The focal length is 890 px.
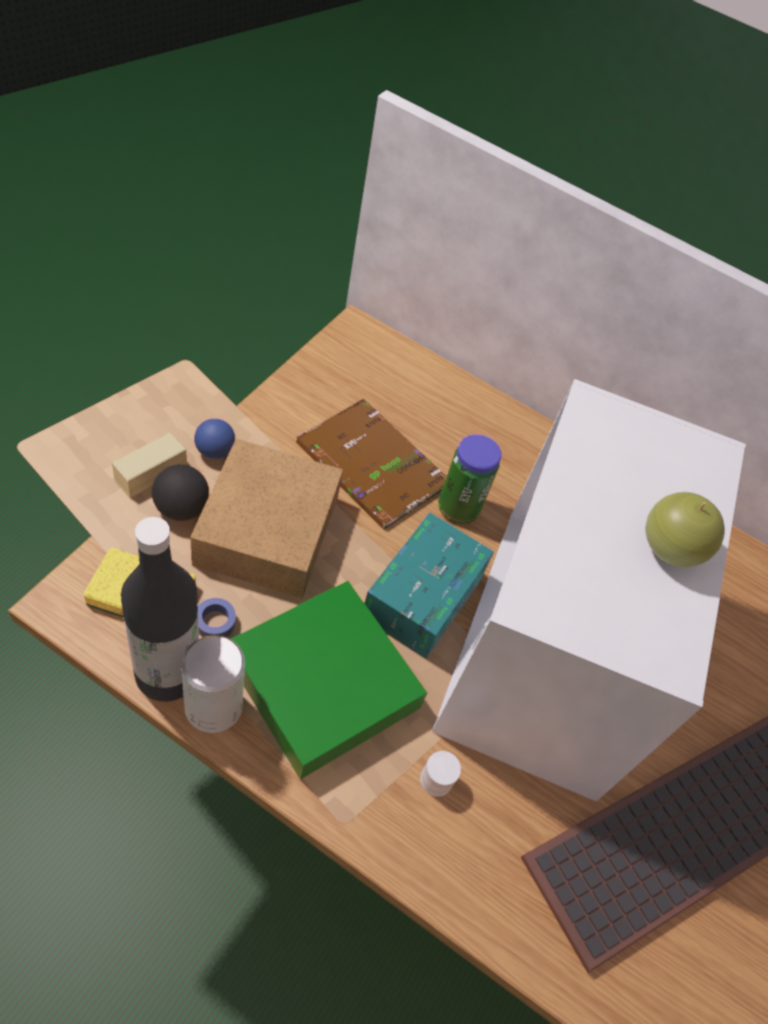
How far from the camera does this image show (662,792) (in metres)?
1.04

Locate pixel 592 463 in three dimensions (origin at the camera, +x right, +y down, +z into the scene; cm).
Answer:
(22.6, -5.3, 96.6)

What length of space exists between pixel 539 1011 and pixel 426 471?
680 millimetres

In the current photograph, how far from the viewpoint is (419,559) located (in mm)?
1118

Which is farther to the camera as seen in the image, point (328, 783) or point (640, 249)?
point (640, 249)

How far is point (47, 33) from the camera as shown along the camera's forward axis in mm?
3142

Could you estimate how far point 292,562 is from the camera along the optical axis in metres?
1.09

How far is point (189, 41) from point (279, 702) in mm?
3358

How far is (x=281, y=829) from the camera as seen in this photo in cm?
187.6

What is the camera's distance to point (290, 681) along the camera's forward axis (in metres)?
1.02

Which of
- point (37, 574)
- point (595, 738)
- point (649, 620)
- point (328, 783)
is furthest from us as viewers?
point (37, 574)

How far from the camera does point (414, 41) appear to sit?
3855 millimetres

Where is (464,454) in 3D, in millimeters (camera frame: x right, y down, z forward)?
(104, -74, 1145)

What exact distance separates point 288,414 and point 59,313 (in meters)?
1.61

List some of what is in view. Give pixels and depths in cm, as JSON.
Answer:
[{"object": "can", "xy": [213, 683], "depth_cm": 92.4}, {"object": "box", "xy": [427, 584], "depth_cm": 109.8}]

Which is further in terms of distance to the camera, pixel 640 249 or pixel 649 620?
pixel 640 249

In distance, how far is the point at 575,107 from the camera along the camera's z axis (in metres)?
3.74

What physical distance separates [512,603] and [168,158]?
278.0cm
